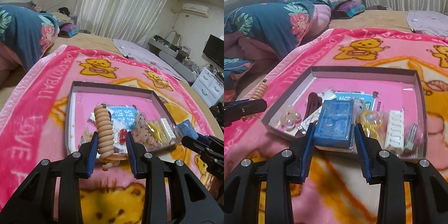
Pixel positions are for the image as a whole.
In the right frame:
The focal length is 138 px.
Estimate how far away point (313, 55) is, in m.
0.541
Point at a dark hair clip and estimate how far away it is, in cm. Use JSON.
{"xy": [312, 103], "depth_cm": 28.6}
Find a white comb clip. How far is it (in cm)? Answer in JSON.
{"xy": [395, 130], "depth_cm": 18.4}
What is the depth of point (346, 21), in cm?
104.9
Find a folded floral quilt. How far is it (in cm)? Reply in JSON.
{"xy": [264, 31], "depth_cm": 44.9}
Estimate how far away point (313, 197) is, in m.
0.157
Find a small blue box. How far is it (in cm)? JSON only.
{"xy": [333, 123], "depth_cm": 10.8}
